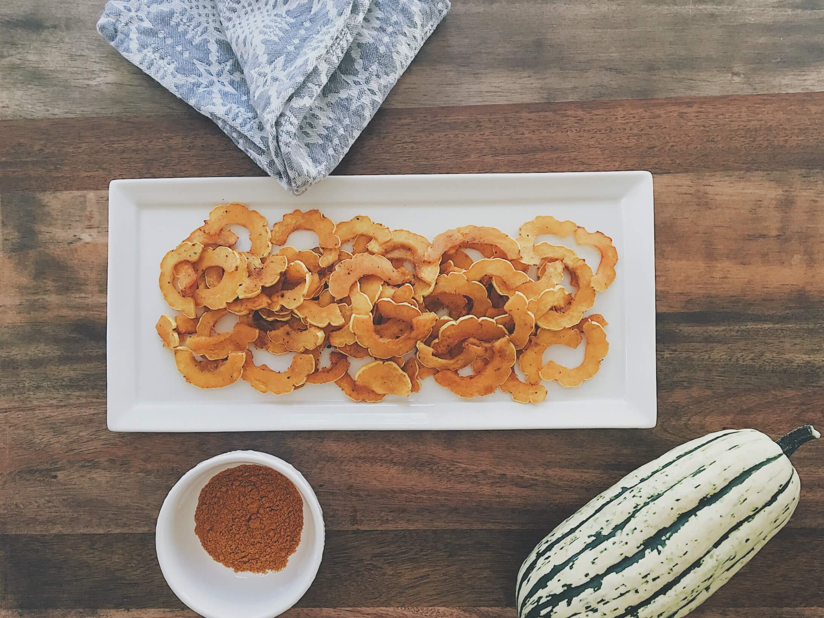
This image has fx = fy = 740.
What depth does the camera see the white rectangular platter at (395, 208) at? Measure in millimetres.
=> Somewhere near 485 mm.
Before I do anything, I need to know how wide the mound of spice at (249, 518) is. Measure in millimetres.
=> Looks like 69 mm.
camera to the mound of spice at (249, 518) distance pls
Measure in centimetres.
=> That's 47.4 cm.
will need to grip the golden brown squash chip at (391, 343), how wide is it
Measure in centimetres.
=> Probably around 4.7 cm.
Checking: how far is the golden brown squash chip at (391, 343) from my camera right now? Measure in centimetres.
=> Somewhere near 46.2 cm.
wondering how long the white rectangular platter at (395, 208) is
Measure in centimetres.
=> It's about 35.7 cm long.
